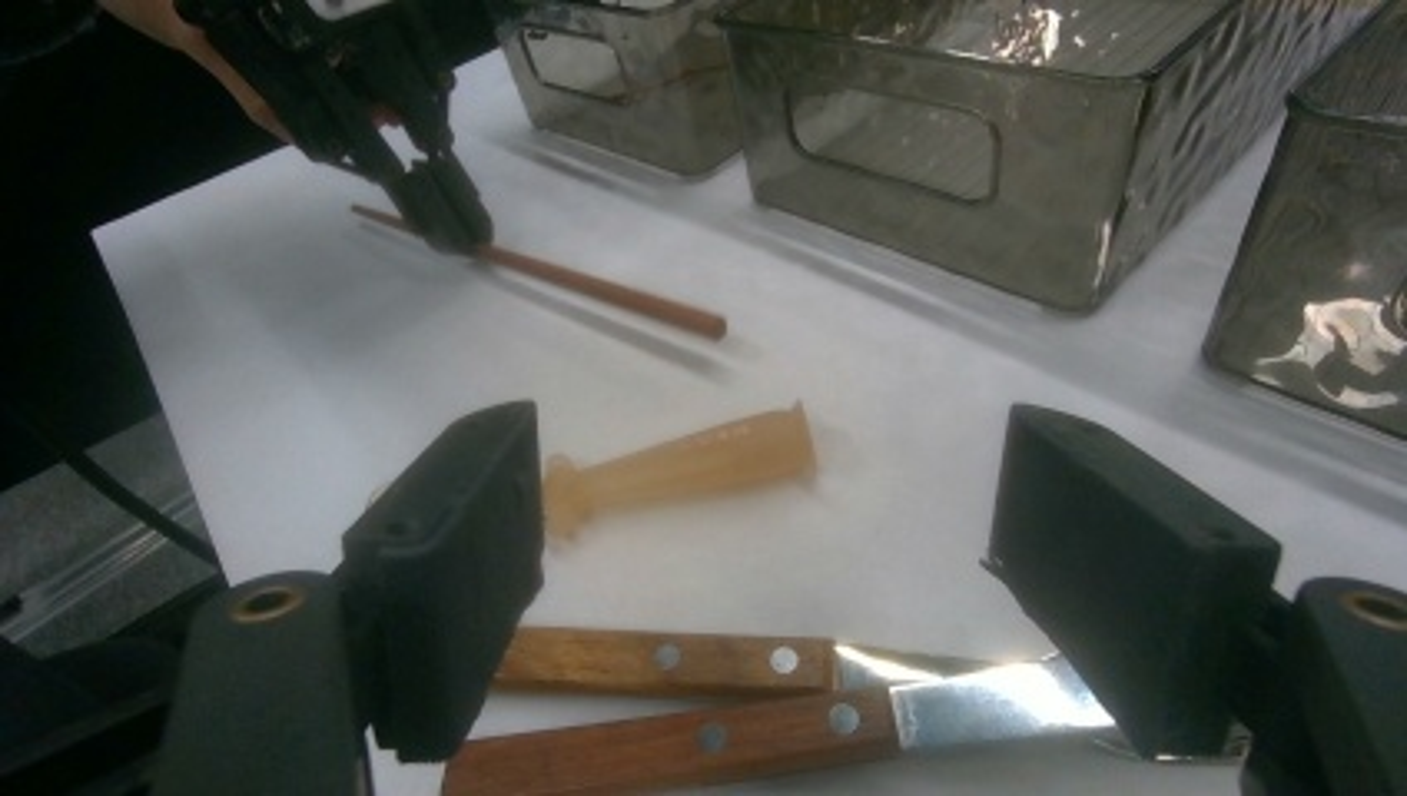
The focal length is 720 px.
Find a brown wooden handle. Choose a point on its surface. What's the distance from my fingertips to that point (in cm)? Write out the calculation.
Where the fingertips would meet: pixel (759, 440), depth ~ 11.2 cm
Brown wooden handle: pixel (622, 661), depth ~ 16.4 cm
Ahead = object depth - fingertip depth = 16.4 - 11.2 = 5.2 cm
Right of the fingertips ~ -2.7 cm
Down from the fingertips ~ 5.4 cm
Total distance = sqrt(ahead**2 + right**2 + down**2) = sqrt(5.2**2 + (-2.7)**2 + 5.4**2) = 8.0 cm
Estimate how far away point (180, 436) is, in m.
0.28
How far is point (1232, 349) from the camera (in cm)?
19.3
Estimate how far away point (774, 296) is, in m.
0.27
